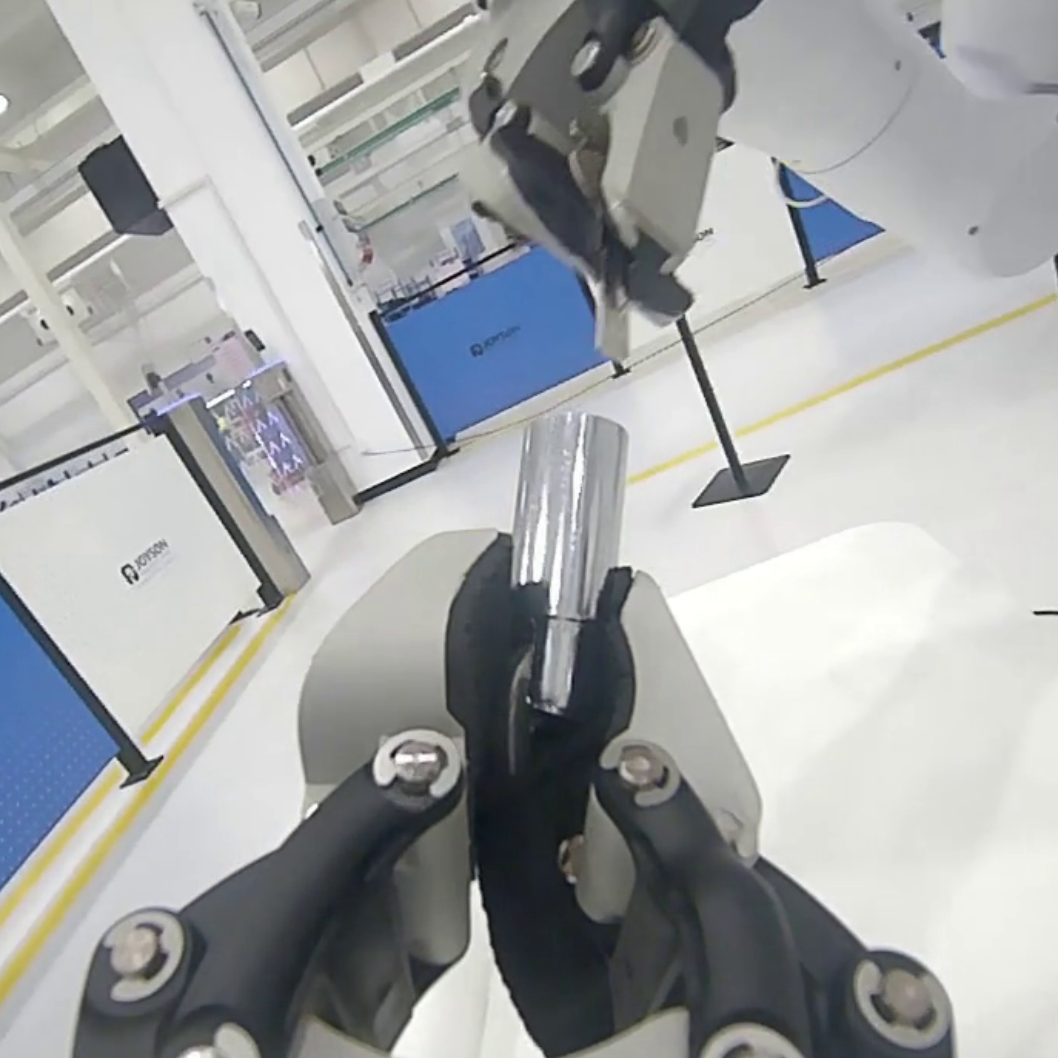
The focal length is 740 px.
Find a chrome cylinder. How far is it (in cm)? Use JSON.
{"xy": [570, 458], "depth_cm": 12.7}
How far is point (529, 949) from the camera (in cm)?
10.9
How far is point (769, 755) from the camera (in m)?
0.474
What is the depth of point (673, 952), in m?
0.076
